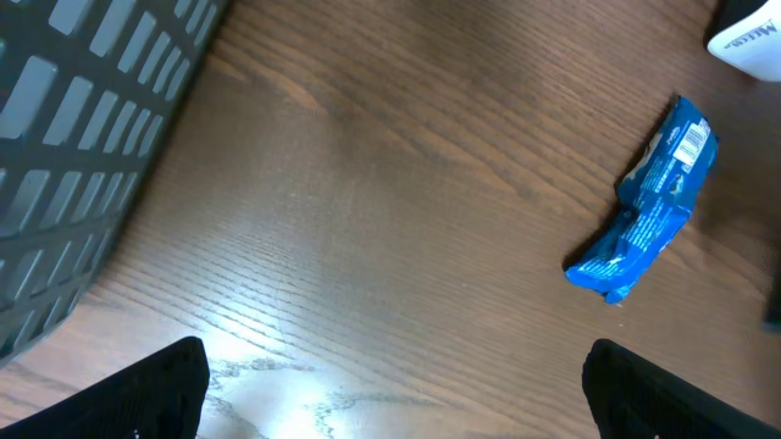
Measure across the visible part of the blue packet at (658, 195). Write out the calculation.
True span: about 15.8 cm
Opposite edges: (595, 289), (707, 123)
Apparent span = sqrt((707 - 595)^2 + (289 - 123)^2) = 200 px
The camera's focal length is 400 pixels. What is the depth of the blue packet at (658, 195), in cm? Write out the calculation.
Depth = focal length * true span / apparent span = 400 * 15.8 / 200 = 31.6 cm
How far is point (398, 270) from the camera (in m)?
0.31
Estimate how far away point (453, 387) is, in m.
0.32
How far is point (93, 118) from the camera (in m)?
0.18
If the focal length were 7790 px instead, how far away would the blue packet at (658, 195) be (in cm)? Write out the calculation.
Depth = focal length * true span / apparent span = 7790 * 15.8 / 200 = 615.4 cm
